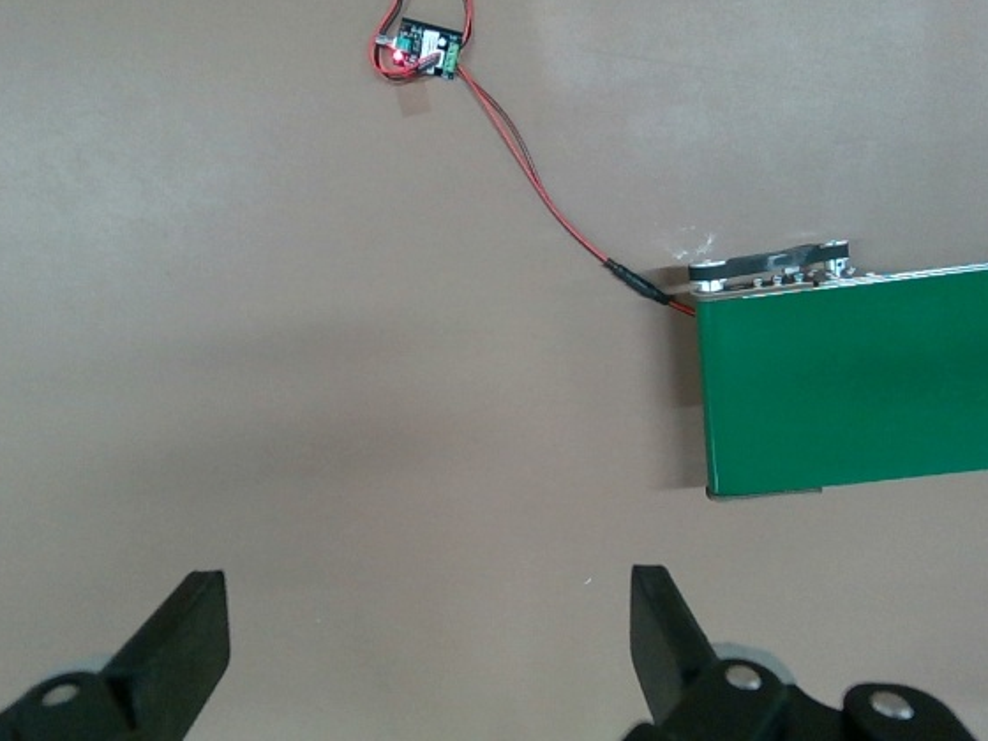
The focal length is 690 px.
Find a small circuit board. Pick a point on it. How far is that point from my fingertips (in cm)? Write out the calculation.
Where the fingertips would meet: at (433, 583), depth ≈ 16.4 cm
Small circuit board: at (429, 44), depth ≈ 51.7 cm
Forward = object depth - fingertip depth = 51.7 - 16.4 = 35.3 cm
Right of the fingertips ≈ -2.5 cm
Down from the fingertips ≈ -27.5 cm
Distance = √(forward² + right² + down²) = √(35.3² + (-2.5)² + (-27.5)²) = 44.8 cm
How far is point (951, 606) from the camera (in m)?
0.587
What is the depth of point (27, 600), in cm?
64.2
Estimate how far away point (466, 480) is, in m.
0.592
